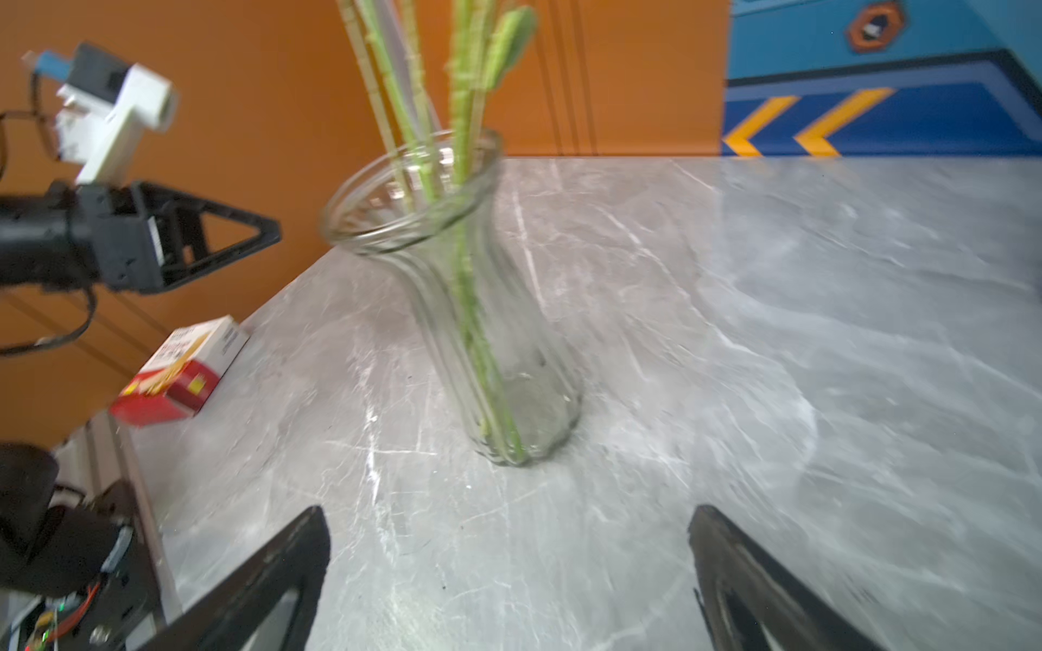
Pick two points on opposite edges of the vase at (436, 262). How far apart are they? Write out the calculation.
Actual size ≈ 22.0 cm
Edge pixels: (399, 151), (504, 464)
Apparent size = √((504 - 399)² + (464 - 151)²) = 330 px
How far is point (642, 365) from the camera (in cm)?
32.1
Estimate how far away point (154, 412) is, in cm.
47.4
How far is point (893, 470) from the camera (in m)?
0.22
